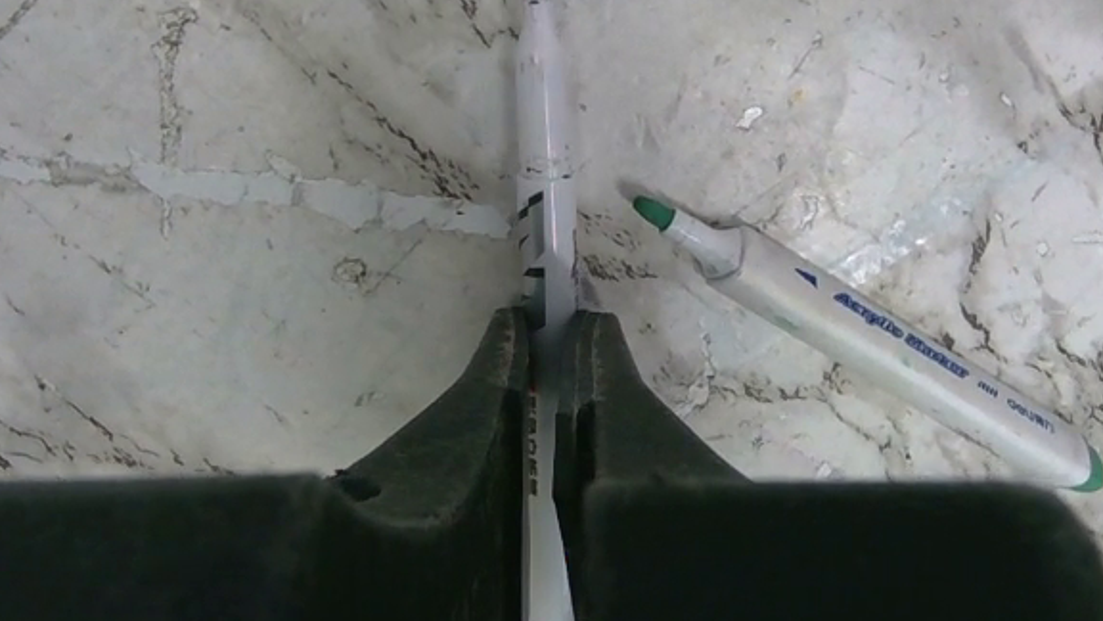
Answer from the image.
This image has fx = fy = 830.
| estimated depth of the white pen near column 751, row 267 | 5.9 in |
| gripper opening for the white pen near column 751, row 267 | 0.5 in |
